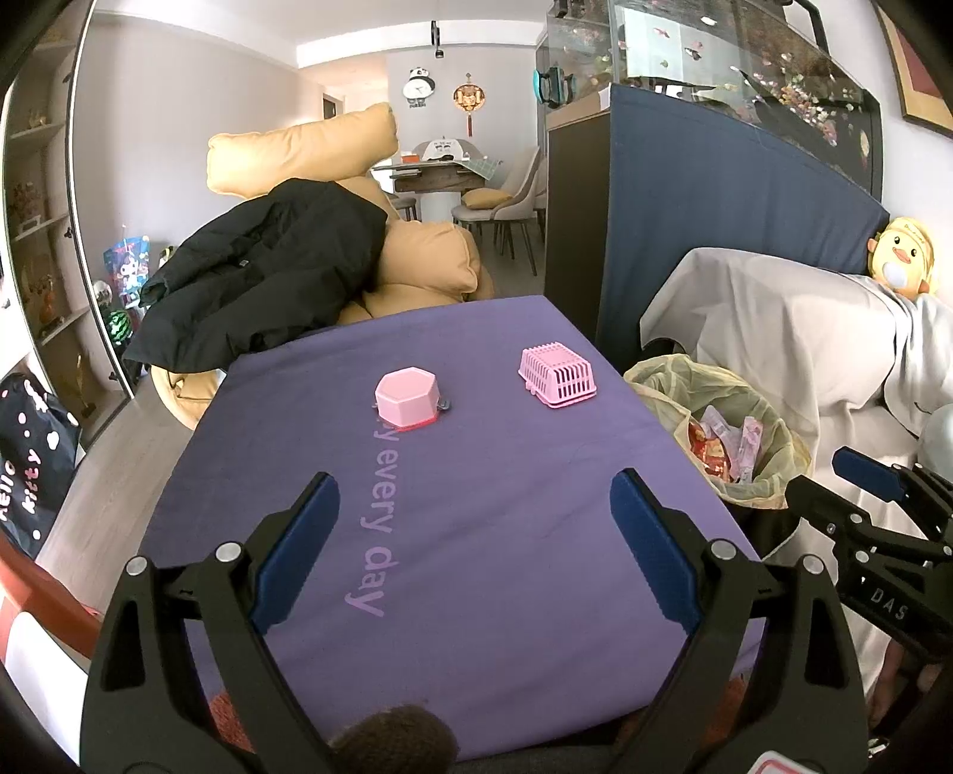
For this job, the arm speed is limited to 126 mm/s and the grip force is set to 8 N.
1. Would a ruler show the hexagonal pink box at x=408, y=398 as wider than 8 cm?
No.
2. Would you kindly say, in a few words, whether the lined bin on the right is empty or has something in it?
It has some items inside
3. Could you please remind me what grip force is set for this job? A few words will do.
8 N
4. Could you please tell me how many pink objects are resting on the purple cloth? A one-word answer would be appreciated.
Two
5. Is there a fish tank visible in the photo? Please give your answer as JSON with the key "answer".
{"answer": "yes"}
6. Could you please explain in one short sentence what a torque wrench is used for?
A torque wrench is used to tighten bolts or nuts to a specific torque.
